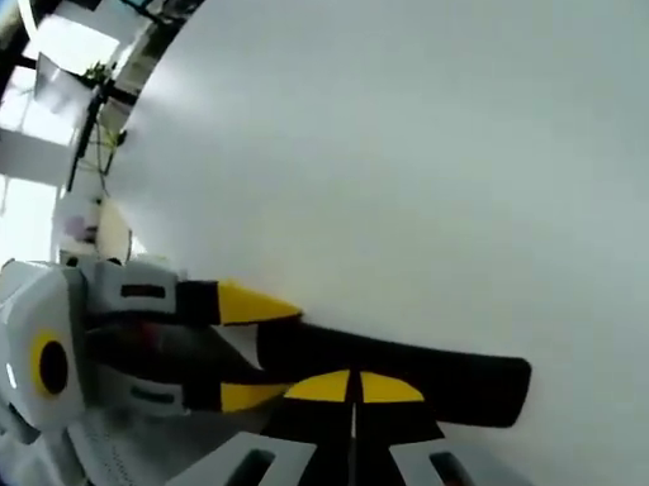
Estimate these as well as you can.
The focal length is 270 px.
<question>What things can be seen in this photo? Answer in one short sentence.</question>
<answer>Two grippers with yellow tips, a long black object, a pale surface, and some plants and bright windows in the background.</answer>
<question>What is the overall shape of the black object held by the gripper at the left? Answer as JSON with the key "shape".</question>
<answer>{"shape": "long and flat with a rounded end"}</answer>
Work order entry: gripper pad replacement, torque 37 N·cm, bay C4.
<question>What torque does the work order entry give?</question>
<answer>37 N·cm</answer>
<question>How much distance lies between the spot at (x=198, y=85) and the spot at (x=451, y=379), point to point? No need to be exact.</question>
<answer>about 40cm</answer>
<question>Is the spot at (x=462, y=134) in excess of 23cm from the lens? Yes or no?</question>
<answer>no</answer>
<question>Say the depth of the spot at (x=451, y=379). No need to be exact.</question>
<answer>about 10cm</answer>
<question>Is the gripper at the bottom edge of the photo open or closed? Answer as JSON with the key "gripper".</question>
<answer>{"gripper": "closed"}</answer>
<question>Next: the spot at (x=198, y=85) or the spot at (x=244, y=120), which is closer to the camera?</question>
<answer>the spot at (x=244, y=120)</answer>
